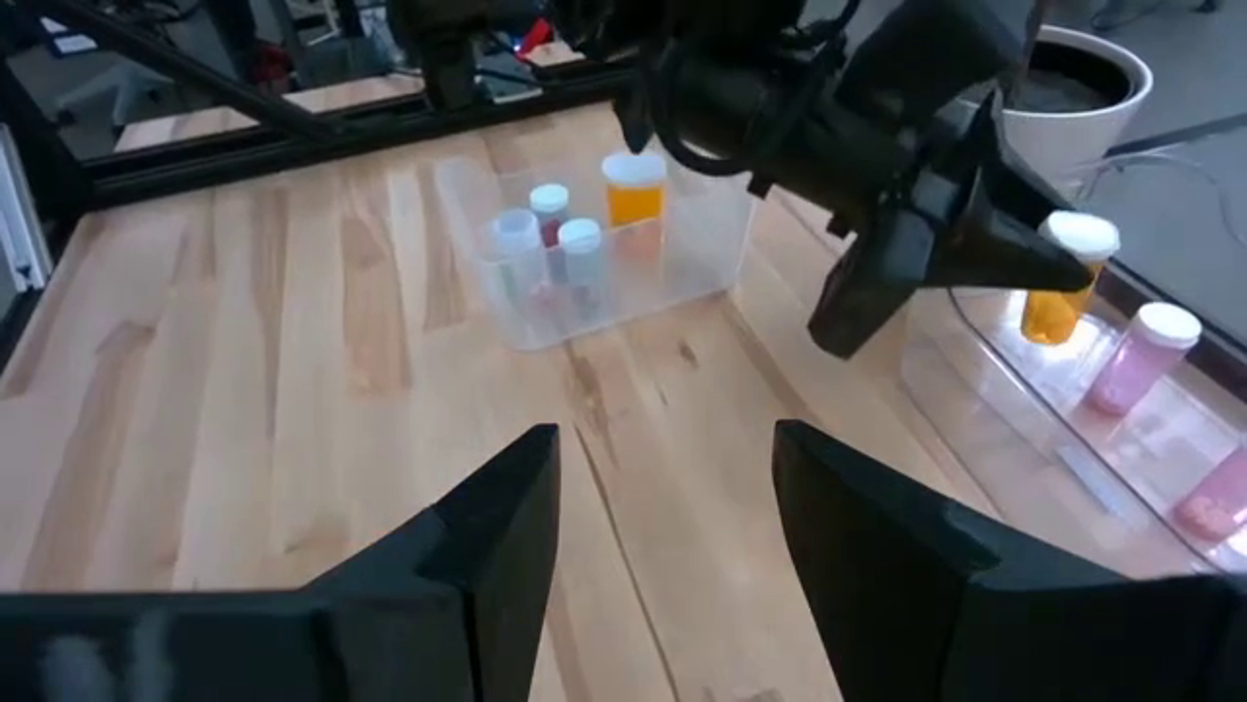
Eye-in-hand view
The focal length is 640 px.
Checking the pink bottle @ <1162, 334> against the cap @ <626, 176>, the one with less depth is the pink bottle.
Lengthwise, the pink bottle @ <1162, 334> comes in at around six centimetres.
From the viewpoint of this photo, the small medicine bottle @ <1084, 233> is twenty-six centimetres away.
